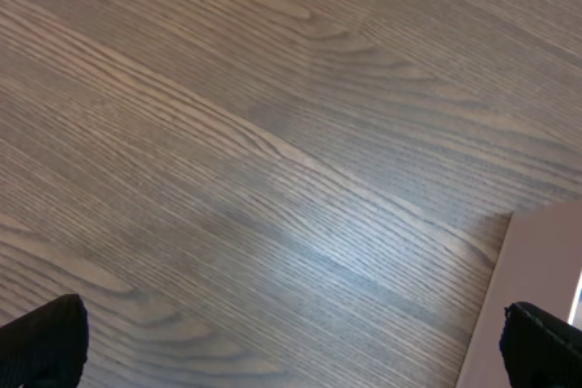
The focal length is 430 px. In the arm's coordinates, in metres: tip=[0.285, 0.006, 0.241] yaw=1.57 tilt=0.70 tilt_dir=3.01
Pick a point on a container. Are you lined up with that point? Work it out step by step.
Container: pixel (529, 264)
Where the gripper would land if it went straight down: (264, 284)
Gap right in the image ≈ 0.193 m
Gap up in the image ≈ 0.016 m
Image right, in the arm's axes = (cos(yaw), sin(yaw)) = (cos(1.57), sin(1.57)) = (0.001, 1.000)
Image up, in the arm's axes = (-sin(yaw), cos(yaw)) = (-1.000, 0.001)
Move = gap right × image right + gap up × image up = 0.193 × (0.001, 1.000) + 0.016 × (-1.000, 0.001) = (-0.016, 0.193) m
Goal = tip + move = (0.285, 0.006) + (-0.016, 0.193) = (0.269, 0.199) m
Distance to move = √((-0.016)² + 0.193²) = 0.194 m
Lined up (within 0.02 m)? 0.194 ≥ 0.02, so no
